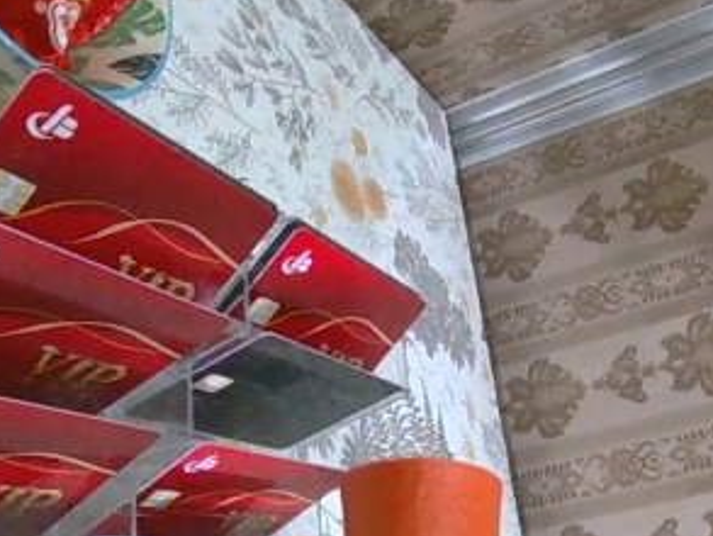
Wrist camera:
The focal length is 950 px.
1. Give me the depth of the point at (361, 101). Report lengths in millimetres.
669
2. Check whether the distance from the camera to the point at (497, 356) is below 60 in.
Yes
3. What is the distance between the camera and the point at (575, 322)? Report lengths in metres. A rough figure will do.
0.78
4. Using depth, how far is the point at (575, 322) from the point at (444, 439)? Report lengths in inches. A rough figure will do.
9
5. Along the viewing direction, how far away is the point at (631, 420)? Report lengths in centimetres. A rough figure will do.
73
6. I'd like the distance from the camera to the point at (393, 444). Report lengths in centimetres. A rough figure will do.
54
